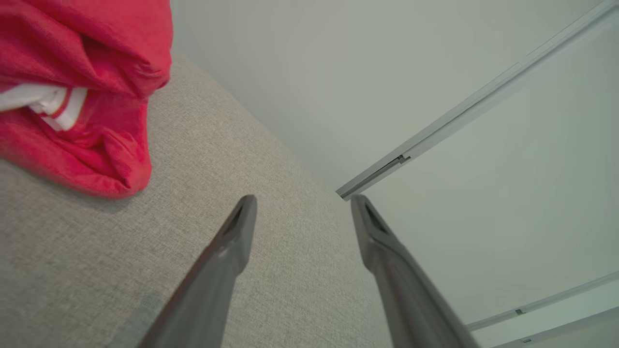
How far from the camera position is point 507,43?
21.86 inches

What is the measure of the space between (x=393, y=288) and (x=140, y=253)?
0.16 metres

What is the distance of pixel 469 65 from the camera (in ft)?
1.93

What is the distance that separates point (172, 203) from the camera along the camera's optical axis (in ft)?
0.61

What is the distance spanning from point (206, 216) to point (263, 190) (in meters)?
0.09

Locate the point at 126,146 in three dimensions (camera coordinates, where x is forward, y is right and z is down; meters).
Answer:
(0.150, -0.119, -0.024)

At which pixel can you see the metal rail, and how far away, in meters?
(484, 92), 0.622 meters

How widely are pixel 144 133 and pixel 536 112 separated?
910 millimetres

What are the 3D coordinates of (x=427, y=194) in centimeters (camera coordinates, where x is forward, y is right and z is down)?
(80.7, 40.4, 3.6)

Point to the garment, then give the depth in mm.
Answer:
(81,53), 118 mm

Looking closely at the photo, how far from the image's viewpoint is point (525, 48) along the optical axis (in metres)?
0.56

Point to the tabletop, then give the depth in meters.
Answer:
(193,169), 0.220 meters

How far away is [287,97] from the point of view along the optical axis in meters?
0.66

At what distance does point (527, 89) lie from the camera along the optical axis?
60.8 cm

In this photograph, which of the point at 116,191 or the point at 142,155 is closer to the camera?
the point at 116,191

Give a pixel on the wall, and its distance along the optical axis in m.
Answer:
(315, 72), 0.620 m

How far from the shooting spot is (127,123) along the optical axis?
0.604 feet

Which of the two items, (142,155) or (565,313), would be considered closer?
(142,155)

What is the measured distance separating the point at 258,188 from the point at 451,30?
615mm

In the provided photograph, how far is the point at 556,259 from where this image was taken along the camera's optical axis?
3.000 feet

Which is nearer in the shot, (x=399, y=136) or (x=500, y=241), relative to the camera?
(x=399, y=136)
